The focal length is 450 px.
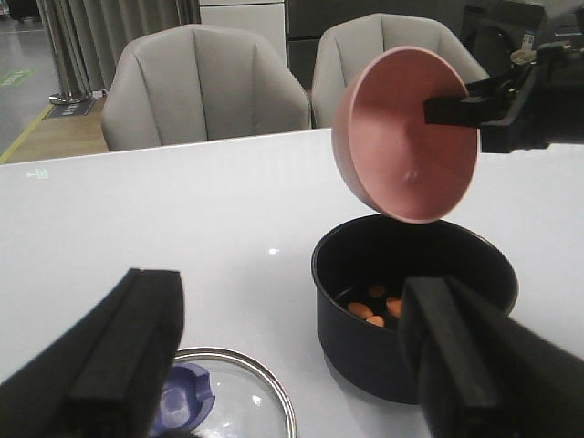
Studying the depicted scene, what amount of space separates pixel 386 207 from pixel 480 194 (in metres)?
0.382

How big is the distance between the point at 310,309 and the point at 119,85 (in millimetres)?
782

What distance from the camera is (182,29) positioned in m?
1.121

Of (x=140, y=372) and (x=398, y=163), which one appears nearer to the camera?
(x=140, y=372)

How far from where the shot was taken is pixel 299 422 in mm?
362

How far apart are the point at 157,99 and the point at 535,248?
0.874 m

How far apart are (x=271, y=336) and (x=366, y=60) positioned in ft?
3.080

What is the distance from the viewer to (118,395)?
72mm

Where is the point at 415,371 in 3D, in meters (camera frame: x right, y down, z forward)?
(0.027, 0.038, 0.100)

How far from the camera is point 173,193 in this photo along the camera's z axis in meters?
0.707

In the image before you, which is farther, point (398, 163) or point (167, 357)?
point (398, 163)

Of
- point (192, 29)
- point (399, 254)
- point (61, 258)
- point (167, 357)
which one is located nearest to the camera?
point (167, 357)

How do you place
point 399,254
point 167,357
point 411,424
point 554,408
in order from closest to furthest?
point 554,408 → point 167,357 → point 411,424 → point 399,254

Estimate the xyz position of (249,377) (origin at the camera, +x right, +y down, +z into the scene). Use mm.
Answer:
(-38, 159, 400)

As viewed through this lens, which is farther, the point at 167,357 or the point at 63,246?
the point at 63,246

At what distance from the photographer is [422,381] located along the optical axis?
0.314 feet

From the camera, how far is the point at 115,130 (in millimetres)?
992

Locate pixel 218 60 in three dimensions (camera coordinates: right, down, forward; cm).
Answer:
(-18.6, -34.5, 112.3)

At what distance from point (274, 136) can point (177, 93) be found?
13.67 inches

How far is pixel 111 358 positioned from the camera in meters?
0.079

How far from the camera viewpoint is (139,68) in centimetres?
105.5

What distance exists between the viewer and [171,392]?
0.330 m

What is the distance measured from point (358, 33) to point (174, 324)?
3.955 ft
